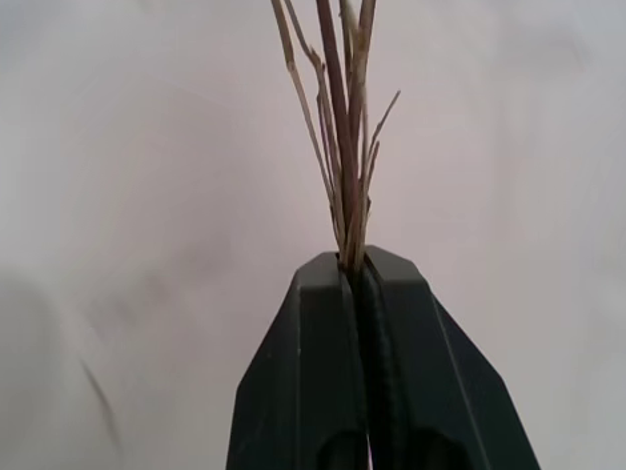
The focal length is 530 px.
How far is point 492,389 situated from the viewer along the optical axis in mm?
66

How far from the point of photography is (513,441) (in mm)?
61

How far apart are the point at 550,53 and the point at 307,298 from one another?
0.200m

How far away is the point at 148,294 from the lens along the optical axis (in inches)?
7.15

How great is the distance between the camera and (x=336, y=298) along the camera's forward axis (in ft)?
0.247

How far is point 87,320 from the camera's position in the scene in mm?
181

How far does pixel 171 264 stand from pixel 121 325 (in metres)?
0.026

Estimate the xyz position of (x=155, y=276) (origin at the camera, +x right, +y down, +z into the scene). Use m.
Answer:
(-0.055, 0.014, 0.184)

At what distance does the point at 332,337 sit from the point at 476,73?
18.1cm

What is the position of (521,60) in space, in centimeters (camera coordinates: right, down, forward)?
(8.9, -7.4, 22.2)

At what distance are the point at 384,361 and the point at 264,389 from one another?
16 mm

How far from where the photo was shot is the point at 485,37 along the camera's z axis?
0.227 m

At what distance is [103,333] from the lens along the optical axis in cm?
17.8

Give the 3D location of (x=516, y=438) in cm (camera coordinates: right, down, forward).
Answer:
(2.4, 2.4, 6.2)

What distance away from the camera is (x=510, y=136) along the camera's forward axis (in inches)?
8.04

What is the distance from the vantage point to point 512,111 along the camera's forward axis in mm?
210
